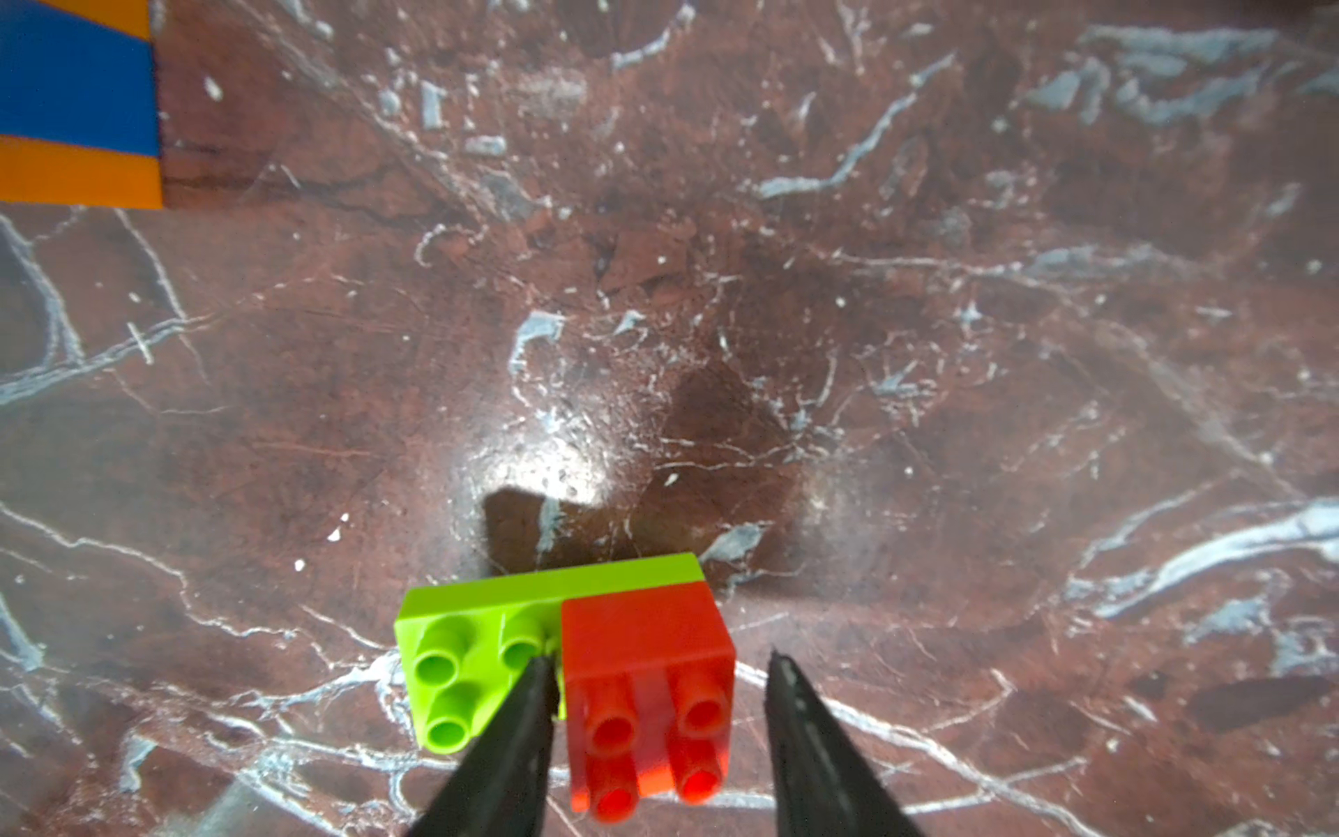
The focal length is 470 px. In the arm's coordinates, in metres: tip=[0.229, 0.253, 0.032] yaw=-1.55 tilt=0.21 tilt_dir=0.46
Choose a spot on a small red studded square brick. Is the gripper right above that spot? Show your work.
Small red studded square brick: at (645, 623)
Where the gripper would land: (660, 679)
Offset right in the image ≈ -0.004 m
Offset up in the image ≈ 0.012 m
Image right, in the arm's axes = (cos(yaw), sin(yaw)) = (cos(-1.55), sin(-1.55)) = (0.021, -1.000)
Image up, in the arm's axes = (-sin(yaw), cos(yaw)) = (1.000, 0.021)
Move = offset right × image right + offset up × image up = -0.004 × (0.021, -1.000) + 0.012 × (1.000, 0.021) = (0.012, 0.004) m
Target = tip + move = (0.229, 0.253) + (0.012, 0.004) = (0.241, 0.257) m
Distance to move = √(0.012² + 0.004²) = 0.013 m
Lined up (within 0.02 m)? 0.013 < 0.02, so yes
